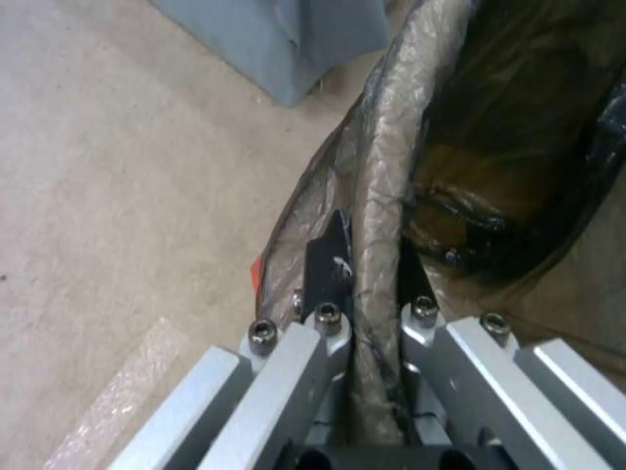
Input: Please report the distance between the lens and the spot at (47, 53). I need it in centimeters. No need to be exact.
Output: 58 centimeters.
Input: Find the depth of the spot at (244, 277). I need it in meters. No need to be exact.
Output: 0.45 meters.
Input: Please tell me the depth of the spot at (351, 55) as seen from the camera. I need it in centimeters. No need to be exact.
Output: 46 centimeters.
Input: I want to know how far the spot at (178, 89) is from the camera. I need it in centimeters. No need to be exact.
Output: 58 centimeters.
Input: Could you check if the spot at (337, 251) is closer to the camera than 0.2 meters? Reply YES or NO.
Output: YES.
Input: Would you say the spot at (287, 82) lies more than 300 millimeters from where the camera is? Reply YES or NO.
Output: YES.
